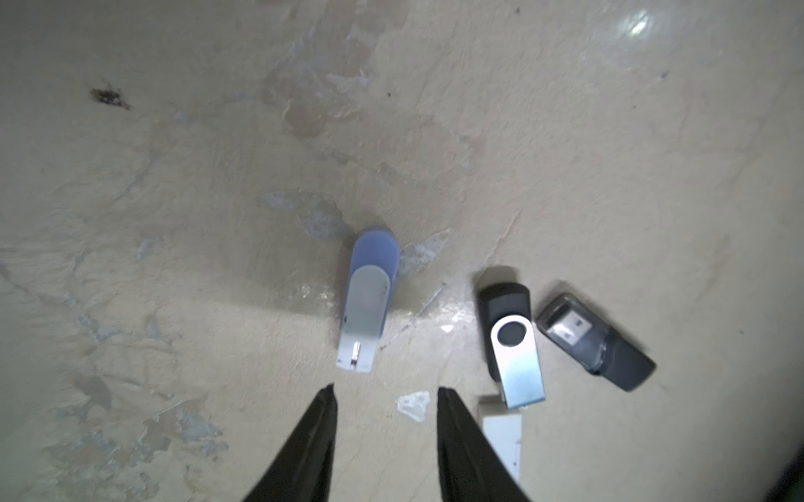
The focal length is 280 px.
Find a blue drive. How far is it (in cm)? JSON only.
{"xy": [370, 300], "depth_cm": 11.1}
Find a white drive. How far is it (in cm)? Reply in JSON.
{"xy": [501, 431], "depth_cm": 13.3}
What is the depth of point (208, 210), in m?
0.110
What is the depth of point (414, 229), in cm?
11.3
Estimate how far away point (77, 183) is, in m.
0.108
